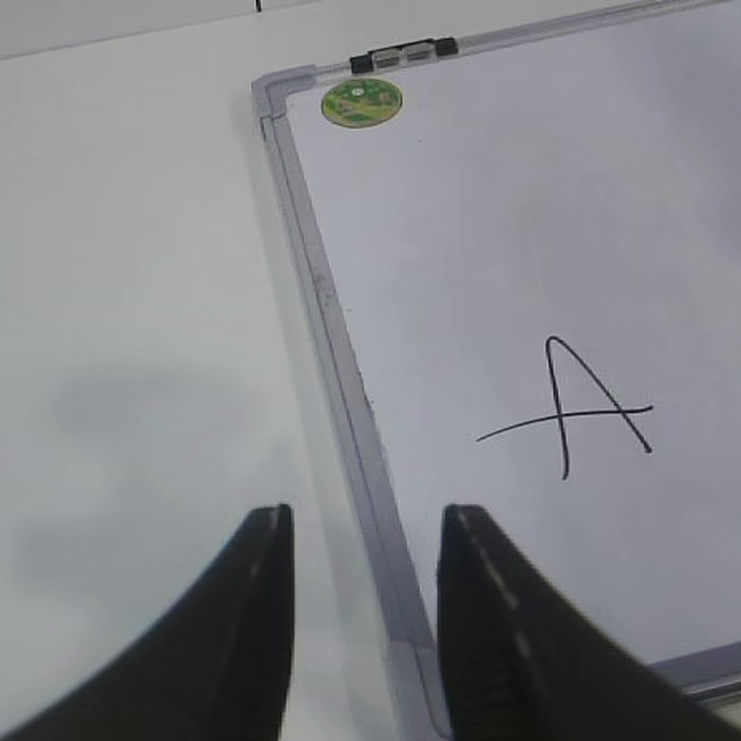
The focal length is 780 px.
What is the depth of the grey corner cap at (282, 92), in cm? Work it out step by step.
True span ≈ 4.4 cm
Endpoints: (255, 98), (312, 87)
Span in the image = √((312 - 255)² + (98 - 87)²) = 58 px
Distance = focal length · true span / span in the image = 780 · 4.4 / 58 = 59.2 cm
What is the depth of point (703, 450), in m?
0.375
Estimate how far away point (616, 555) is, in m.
0.346
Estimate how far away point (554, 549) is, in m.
0.349
